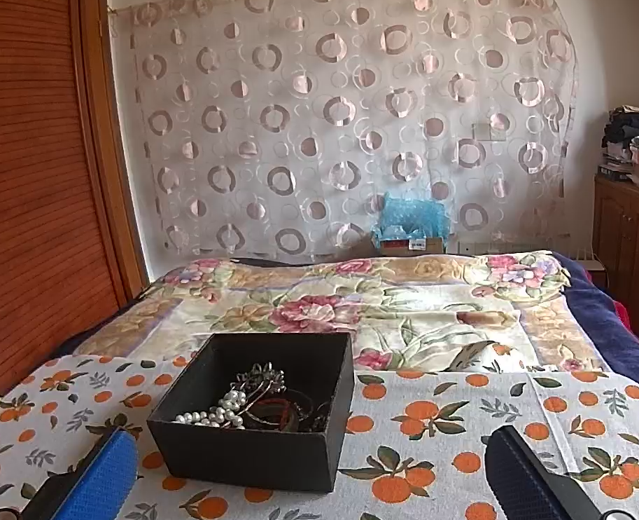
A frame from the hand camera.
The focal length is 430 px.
How much more remote from the camera is pixel <567, 155> than pixel <520, 287>? Answer: 0.64 meters
How much more remote from the camera is pixel <145, 78> than pixel <491, 517>? Answer: 1.88 meters
How much more remote from the camera is pixel <155, 197> than pixel <577, 57>? Answer: 0.61 meters
What is the distance between the camera and pixel <271, 12>? Answer: 1.91 meters
